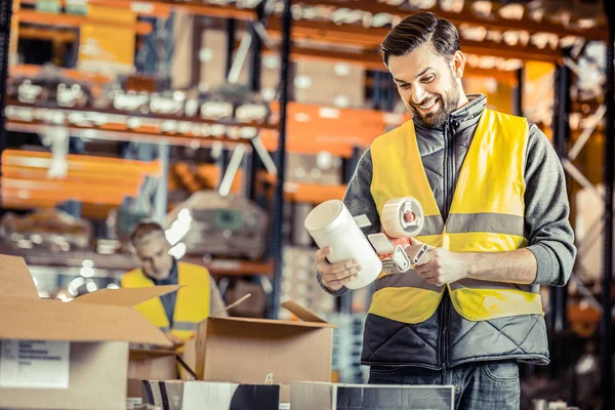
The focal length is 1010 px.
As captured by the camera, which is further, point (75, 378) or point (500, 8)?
point (500, 8)

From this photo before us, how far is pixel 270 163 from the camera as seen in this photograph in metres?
8.10

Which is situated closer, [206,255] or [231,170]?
[206,255]

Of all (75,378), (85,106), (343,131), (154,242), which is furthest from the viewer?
(343,131)

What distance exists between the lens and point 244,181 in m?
10.2

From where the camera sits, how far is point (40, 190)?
37.8 ft

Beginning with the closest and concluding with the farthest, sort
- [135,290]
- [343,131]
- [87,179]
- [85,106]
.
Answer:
[135,290] < [85,106] < [343,131] < [87,179]

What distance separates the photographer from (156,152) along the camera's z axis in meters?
11.3

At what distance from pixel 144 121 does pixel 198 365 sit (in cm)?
452

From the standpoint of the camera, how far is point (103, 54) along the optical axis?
961 centimetres

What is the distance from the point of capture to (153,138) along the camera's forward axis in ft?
26.5

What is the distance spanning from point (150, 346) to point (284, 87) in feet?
9.82

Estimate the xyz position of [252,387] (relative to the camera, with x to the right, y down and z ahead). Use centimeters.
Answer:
(-16, 53, 290)

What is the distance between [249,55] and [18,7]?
6.92ft

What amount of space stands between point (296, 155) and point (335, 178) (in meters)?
0.48

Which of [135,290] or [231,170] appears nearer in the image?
[135,290]

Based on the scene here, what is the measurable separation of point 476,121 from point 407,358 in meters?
0.71

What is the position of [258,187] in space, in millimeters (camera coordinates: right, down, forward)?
(-462, -170, 9539)

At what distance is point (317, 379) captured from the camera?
3453 mm

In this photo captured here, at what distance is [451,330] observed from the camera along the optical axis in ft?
9.01

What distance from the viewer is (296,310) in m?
3.56

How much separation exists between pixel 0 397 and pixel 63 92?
18.0ft

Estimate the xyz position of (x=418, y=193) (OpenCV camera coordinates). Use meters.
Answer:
(0.32, -0.03, 2.85)
